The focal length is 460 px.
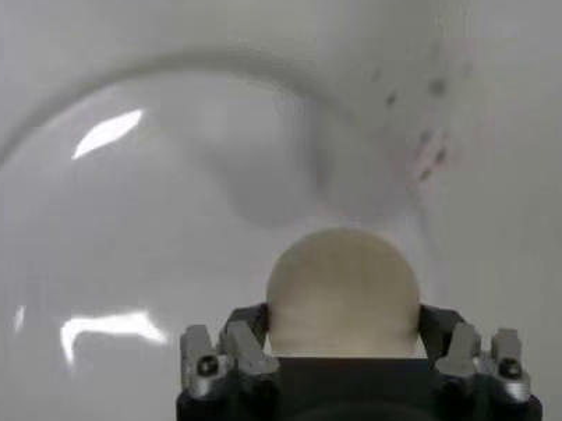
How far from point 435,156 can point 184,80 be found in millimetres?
193

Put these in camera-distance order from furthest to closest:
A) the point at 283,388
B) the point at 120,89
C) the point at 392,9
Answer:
the point at 392,9 → the point at 120,89 → the point at 283,388

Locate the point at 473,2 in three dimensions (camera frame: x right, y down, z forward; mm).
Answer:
(151, -163, 343)

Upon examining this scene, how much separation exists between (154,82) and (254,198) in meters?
0.102

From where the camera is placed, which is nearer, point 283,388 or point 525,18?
point 283,388

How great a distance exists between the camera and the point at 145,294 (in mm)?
325

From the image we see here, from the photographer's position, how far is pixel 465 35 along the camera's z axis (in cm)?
34.3

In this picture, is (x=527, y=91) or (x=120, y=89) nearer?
(x=120, y=89)

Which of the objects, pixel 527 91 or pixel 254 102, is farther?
pixel 527 91

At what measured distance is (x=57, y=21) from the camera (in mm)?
317

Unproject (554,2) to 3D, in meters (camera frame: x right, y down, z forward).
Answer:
(0.222, -0.169, 0.348)

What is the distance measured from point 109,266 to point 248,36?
18.7cm

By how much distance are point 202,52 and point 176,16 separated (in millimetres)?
30

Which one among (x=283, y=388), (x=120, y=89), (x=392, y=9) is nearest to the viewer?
(x=283, y=388)

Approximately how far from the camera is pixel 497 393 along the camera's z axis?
14.3 centimetres

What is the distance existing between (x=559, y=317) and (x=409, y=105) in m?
0.215

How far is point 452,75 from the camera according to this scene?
1.128ft

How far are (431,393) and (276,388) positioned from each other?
0.167 ft

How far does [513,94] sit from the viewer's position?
349 millimetres

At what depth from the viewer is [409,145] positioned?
13.50 inches

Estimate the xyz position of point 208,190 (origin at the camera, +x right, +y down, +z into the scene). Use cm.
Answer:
(-5.0, -1.4, 32.6)

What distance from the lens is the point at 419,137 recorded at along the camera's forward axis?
344 millimetres

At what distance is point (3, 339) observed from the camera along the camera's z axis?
1.002 feet
